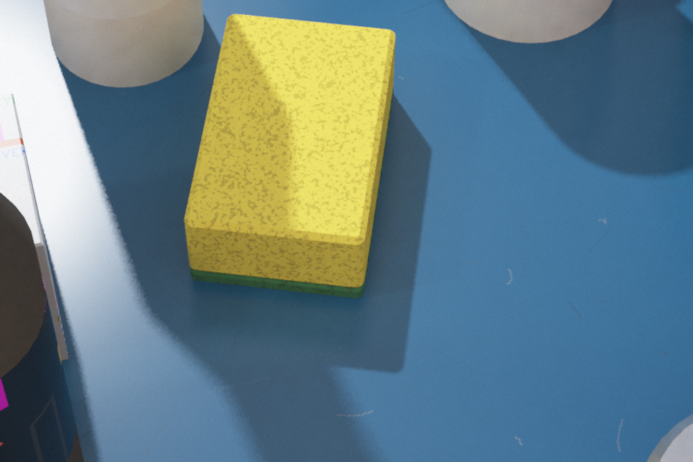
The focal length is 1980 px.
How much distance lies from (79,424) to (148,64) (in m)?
0.15

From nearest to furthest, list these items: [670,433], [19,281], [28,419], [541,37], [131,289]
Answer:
[19,281], [28,419], [670,433], [131,289], [541,37]

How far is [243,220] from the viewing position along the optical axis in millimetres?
677

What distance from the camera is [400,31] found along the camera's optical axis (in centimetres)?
77.3

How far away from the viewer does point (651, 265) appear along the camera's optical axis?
0.71m

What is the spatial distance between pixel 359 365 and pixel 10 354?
17.1 cm

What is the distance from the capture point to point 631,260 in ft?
2.34

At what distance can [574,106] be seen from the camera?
0.75 m

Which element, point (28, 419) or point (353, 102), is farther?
point (353, 102)

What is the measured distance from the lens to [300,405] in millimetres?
679

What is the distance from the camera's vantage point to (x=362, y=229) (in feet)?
2.22

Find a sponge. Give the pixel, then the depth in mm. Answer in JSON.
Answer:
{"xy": [291, 157], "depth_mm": 693}

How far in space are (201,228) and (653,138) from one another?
0.18 meters

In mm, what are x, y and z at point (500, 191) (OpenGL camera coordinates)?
(57, 14, -730)

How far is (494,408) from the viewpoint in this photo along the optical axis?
2.226 feet

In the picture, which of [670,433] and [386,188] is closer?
[670,433]

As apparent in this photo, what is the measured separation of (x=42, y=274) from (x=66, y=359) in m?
0.05

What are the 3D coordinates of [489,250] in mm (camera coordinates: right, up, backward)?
(51, -7, -715)
